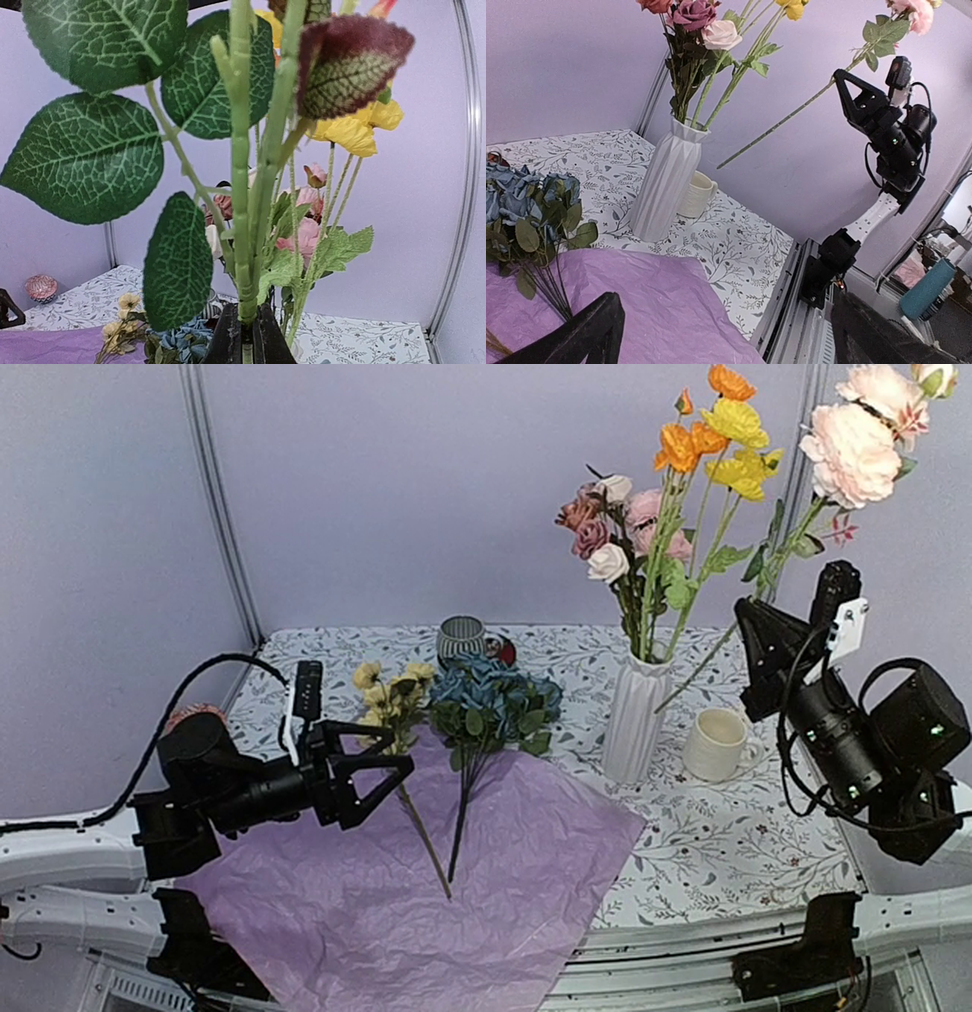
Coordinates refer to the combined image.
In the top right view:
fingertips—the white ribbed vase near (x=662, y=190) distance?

approximately 13.9 inches

